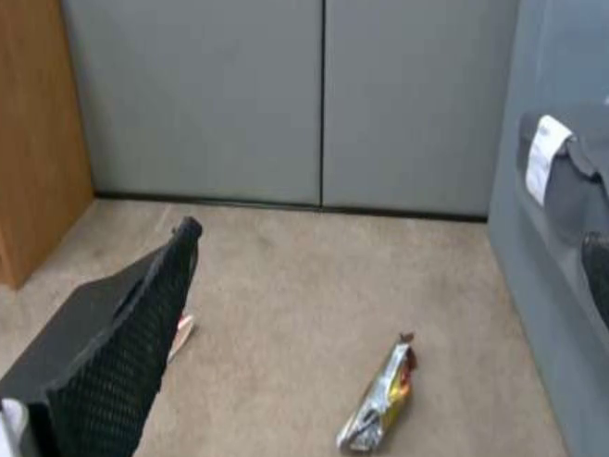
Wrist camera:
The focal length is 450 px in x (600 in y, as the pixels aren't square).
Looking at this photo, what's the depth of pixel (x=175, y=379) (meters)? Round it.
0.70 metres
How far is pixel (x=430, y=328) from where the picture was taken (meters)? Round it.
0.77 metres
Tell me the distance between the camera and pixel (x=49, y=172). (in meters) Round it.
0.98 metres
Need depth of pixel (x=416, y=158) from the camera. (in meters) Round it.
1.03 metres
I wonder if pixel (x=453, y=268) is further away from the camera than pixel (x=382, y=185).
no
What's the distance to pixel (x=4, y=300) from the camera position (meters)? Round it.
0.87 metres
what's the real distance pixel (x=175, y=379) to pixel (x=453, y=268)
(in meters) Round it.
0.56 metres
